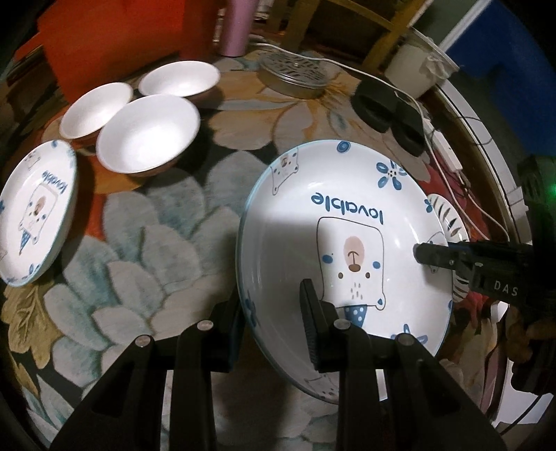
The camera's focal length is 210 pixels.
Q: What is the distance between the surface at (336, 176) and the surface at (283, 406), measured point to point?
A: Approximately 22.2 cm.
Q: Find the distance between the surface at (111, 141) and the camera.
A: I'd estimate 16.3 cm.
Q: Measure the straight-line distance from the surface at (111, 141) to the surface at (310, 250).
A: Around 22.9 cm.
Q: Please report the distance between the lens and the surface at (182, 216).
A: Depth: 20.4 cm.
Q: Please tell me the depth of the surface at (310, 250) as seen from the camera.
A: I'd estimate 14.2 cm.
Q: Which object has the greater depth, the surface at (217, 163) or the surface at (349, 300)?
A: The surface at (217, 163) is further.
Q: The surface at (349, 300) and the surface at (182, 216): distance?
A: About 17.2 cm, straight-line.
